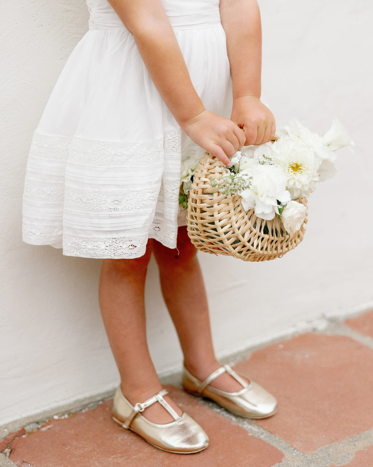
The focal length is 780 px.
Would you say the woven wicker basket or the point at <189, 314> is farther from the camera?
(A) the woven wicker basket
(B) the point at <189, 314>
Answer: (B)
What's the camera depth reading for the gold ballet flat at <160, 433>?
(A) 1.30 meters
(B) 2.48 meters
(C) 4.75 meters
(D) 0.68 meters
Answer: (A)
What's the depth of the point at <149, 164> in this frame?
(A) 1.22 meters
(B) 2.51 meters
Answer: (A)
how far the woven wicker basket at <232, 221> from the gold ballet flat at <160, 433>
(A) 0.39 meters
(B) 0.27 meters
Answer: (A)
I'd like to know the distance between the point at <163, 216> and the point at <149, 164>.
(A) 0.06 meters
(B) 0.10 meters
Answer: (B)
Along the viewing direction, how far away is the point at <163, 216>?
(A) 0.30 meters
(B) 2.65 meters
(C) 1.27 meters
(D) 0.61 meters
Answer: (C)
